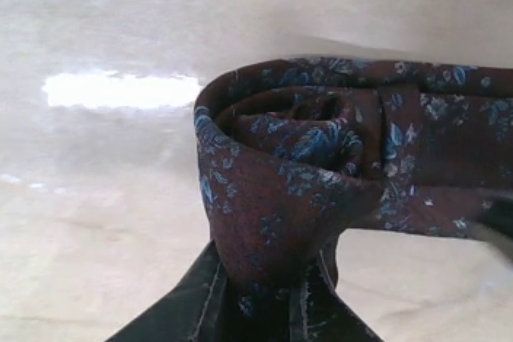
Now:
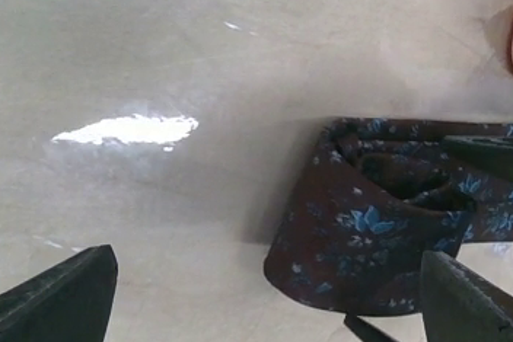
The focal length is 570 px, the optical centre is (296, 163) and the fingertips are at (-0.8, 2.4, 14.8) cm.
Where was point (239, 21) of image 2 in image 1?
out of view
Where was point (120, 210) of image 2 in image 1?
[72, 145]
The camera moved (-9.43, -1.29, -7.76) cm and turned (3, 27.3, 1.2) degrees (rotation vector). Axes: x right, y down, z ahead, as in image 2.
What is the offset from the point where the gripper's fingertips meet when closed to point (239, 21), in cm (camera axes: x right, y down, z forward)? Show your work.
Match in image 1: out of view, so can't triangulate
Estimated depth ≈ 21.6 cm
Right of the camera = (x − centre x) × depth ÷ focal length = (239 − 296) × 21.6 ÷ 570 = -2.2 cm
Down from the camera = (y − centre y) × depth ÷ focal length = (21 − 163) × 21.6 ÷ 570 = -5.4 cm
From the fingertips = (right, down, depth) − fingertips = (-2.2, -5.4, 21.6) − (-0.8, 2.4, 14.8) = (-1.4, -7.8, 6.8) cm
Would closing now pinch that exact spot? no
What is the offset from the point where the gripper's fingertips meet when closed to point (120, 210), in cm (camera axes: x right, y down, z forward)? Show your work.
Match in image 1: (72, 145)
Lens distortion: small
With the camera's turn undone = (72, 145) rotated by (-3, -27.3, -1.2) degrees = (-354, 185)
Disparity in x = -354 − 120 = -474 px
Pixels from centre = -354 − 296 = -650 px
Depth = (focal length × move right − pixels from centre × move ahead) ÷ disparity = (570 × (-9.43) − (-650) × (-7.76)) ÷ (-474) = (-5375.1 − 5044) ÷ (-474) = -10419.1 ÷ (-474) = 22.0 cm
Right of the camera = (x − centre x) × depth ÷ focal length = (120 − 296) × 22.0 ÷ 570 = -6.8 cm
Down from the camera = (y − centre y) × depth ÷ focal length = (210 − 163) × 22.0 ÷ 570 = 1.8 cm
From the fingertips = (right, down, depth) − fingertips = (-6.8, 1.8, 22.0) − (-0.8, 2.4, 14.8) = (-6.0, -0.6, 7.2) cm
Would closing now pinch that exact spot? no
